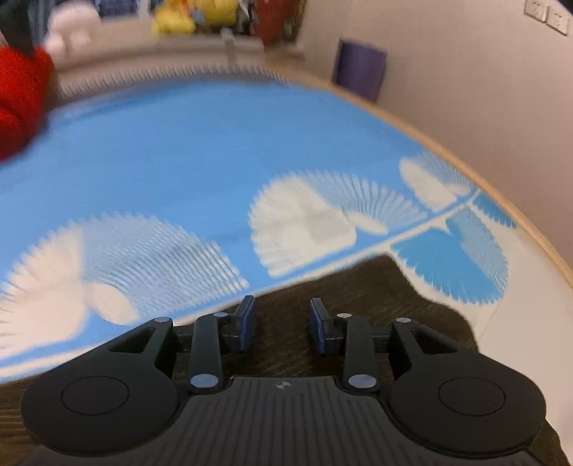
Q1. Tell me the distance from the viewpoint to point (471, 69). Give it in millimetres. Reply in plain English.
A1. Looking through the camera, point (471, 69) is about 623 millimetres away.

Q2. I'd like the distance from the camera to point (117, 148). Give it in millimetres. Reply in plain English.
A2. From the lens, point (117, 148) is about 354 millimetres away.

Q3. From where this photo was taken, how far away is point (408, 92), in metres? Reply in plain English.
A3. The distance between the lens and point (408, 92) is 0.871 metres.

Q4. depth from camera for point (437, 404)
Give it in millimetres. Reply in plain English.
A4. From where the picture was taken, point (437, 404) is about 44 millimetres away.

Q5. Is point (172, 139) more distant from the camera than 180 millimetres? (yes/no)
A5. yes

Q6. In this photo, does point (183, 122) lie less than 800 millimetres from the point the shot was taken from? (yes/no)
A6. yes

